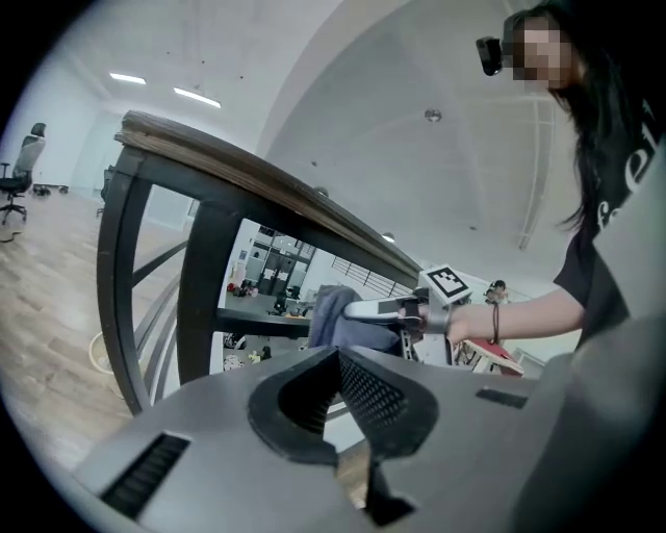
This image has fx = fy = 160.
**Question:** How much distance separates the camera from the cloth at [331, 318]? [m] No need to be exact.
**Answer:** Around 0.23 meters.

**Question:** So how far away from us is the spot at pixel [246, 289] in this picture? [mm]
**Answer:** The spot at pixel [246, 289] sits about 7632 millimeters away.

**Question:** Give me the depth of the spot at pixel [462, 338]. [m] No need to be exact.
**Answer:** It's 0.18 meters away.

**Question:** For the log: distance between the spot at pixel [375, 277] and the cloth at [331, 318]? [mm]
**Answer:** The distance is about 7811 millimeters.

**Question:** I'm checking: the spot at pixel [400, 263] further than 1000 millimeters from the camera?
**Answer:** no

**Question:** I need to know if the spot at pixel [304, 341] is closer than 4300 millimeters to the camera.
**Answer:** no

